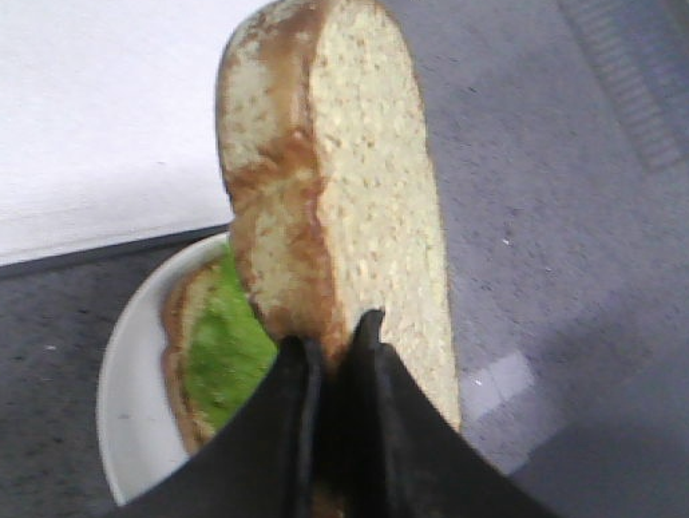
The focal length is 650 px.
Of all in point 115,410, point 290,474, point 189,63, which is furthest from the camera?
point 189,63

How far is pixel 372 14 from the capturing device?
0.449 feet

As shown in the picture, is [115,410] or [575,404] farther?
[575,404]

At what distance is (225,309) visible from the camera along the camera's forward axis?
0.319 metres

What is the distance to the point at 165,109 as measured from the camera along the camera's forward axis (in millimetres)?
376

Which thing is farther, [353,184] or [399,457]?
[353,184]

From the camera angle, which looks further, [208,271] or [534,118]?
[534,118]

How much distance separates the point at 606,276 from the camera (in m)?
0.556

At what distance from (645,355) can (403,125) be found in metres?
0.467

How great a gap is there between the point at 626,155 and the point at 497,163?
0.199 metres

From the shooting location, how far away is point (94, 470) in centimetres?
29.1

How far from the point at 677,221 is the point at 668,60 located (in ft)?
0.835

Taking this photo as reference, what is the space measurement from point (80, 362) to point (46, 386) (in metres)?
0.018

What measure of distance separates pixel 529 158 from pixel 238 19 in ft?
0.895

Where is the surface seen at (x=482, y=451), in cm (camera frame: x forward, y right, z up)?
(41.0, 8.5, -11.9)

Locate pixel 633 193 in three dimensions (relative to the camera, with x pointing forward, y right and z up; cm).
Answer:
(63.3, 27.8, 6.3)

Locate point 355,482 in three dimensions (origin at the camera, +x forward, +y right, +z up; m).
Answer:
(0.104, 0.002, -0.035)

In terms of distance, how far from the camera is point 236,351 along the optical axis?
31.8cm

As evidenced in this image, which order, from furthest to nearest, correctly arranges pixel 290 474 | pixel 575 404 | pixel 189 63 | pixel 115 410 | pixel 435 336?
pixel 575 404
pixel 189 63
pixel 115 410
pixel 435 336
pixel 290 474

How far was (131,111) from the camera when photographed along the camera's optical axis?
0.364 m

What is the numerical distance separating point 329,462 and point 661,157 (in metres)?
0.683

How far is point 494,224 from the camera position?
1.652 ft

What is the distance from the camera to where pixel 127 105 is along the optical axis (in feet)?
1.196
